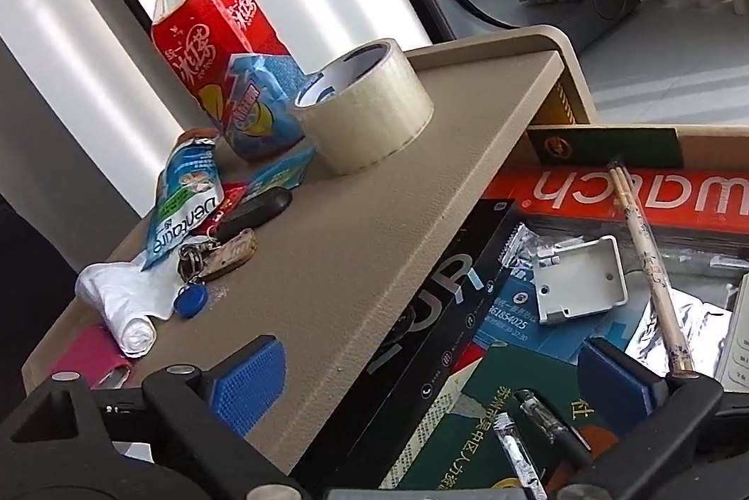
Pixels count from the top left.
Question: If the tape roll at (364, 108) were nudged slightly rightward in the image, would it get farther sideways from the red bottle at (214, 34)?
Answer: yes

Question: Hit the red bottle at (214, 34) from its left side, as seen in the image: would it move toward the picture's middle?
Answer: yes

